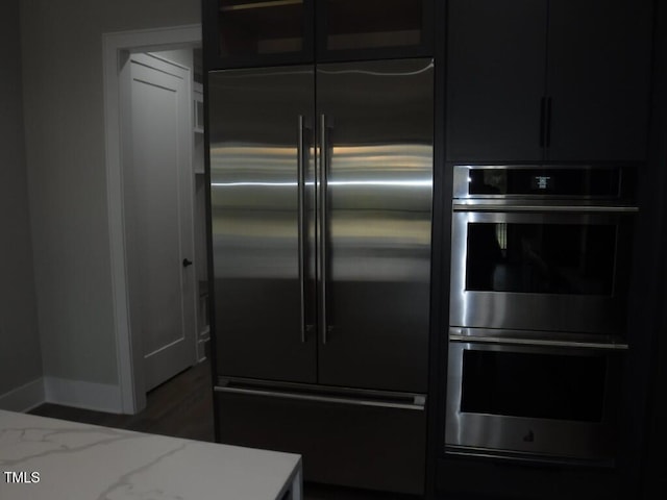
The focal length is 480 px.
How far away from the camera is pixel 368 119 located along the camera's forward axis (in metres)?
2.08

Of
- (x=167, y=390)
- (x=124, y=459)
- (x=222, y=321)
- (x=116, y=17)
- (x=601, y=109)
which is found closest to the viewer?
(x=124, y=459)

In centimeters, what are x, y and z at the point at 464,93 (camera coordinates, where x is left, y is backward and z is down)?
(-56, -203, -67)

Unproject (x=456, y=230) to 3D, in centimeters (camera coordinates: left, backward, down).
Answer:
(-54, -207, -8)

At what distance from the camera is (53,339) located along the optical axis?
332cm

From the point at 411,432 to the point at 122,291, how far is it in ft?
6.77

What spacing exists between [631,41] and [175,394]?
3461 millimetres

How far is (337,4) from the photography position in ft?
7.03

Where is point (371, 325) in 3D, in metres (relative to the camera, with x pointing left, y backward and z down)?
(-0.17, -2.17, 0.34)

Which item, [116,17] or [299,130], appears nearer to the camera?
[299,130]

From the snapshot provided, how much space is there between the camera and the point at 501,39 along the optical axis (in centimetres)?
198

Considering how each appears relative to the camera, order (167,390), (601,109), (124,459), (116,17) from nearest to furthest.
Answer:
(124,459) → (601,109) → (116,17) → (167,390)

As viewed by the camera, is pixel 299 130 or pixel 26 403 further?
pixel 26 403

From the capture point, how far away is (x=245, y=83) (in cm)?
219

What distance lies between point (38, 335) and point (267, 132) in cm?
238

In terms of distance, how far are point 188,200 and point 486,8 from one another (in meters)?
2.81

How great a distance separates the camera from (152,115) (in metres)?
3.50

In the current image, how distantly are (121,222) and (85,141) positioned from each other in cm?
58

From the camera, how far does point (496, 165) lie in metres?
2.03

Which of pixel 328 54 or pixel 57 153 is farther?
pixel 57 153

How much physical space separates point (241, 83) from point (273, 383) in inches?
56.1

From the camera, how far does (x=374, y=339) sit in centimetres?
217

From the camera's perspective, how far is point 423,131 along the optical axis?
203 centimetres
